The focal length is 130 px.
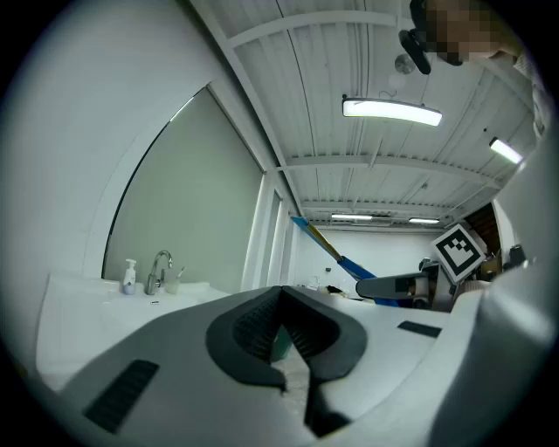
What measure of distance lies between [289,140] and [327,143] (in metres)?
0.594

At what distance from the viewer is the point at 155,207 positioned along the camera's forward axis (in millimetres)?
693

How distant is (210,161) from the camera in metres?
1.122

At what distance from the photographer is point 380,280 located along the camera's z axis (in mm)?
152

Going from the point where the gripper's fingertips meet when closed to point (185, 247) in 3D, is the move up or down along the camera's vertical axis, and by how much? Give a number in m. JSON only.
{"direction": "down", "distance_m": 0.134}

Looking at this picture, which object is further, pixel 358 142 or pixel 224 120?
pixel 358 142

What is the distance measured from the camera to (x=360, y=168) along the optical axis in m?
2.107

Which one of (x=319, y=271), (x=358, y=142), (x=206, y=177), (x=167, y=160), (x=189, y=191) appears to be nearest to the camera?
(x=167, y=160)

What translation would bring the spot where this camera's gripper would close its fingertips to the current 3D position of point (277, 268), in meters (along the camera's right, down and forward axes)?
(-0.045, 0.840, 2.476)

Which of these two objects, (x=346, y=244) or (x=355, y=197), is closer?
(x=355, y=197)

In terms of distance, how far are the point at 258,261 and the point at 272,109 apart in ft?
6.734

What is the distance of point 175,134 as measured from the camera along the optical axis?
734mm

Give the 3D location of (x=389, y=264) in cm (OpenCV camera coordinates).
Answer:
(368.3, 135.8, 354.5)

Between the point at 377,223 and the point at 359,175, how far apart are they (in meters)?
2.192

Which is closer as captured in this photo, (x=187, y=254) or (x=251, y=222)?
(x=187, y=254)

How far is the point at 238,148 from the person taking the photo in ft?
4.866

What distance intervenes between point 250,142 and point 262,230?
1.233 meters

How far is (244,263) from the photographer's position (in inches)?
69.43

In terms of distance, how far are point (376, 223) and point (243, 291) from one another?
4139mm

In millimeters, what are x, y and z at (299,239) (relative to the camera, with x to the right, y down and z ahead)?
(698, 540, 4561)

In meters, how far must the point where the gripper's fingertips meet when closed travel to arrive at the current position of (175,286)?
0.894

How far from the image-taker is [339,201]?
129.98 inches

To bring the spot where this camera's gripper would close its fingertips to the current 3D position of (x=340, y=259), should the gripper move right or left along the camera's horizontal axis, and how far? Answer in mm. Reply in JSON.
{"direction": "right", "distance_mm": 92}

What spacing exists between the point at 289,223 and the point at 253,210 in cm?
178.9

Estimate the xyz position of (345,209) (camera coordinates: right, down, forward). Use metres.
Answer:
(1.759, -0.380, 3.288)

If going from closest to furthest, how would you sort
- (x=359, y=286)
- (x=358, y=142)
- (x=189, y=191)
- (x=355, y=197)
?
(x=359, y=286), (x=189, y=191), (x=358, y=142), (x=355, y=197)

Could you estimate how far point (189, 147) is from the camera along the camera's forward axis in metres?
0.877
